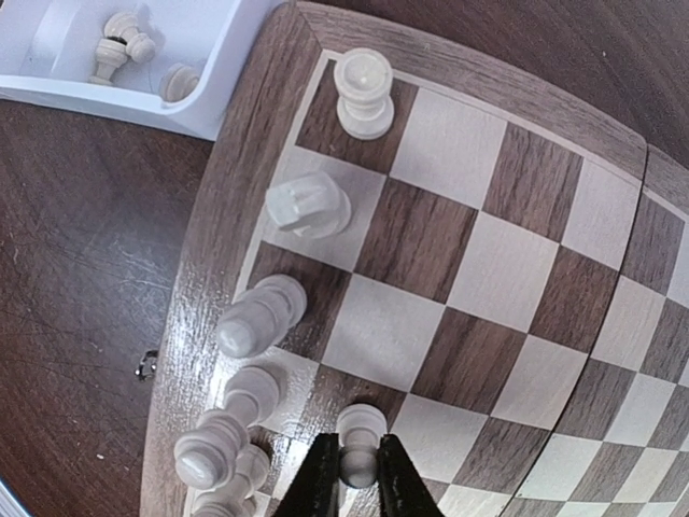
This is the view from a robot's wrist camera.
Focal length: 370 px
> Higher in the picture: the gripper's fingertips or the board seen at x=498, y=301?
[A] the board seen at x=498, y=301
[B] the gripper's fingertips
A
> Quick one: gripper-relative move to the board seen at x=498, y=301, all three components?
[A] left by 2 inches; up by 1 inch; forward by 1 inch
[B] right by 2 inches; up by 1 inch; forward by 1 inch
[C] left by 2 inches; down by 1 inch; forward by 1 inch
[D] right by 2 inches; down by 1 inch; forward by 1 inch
B
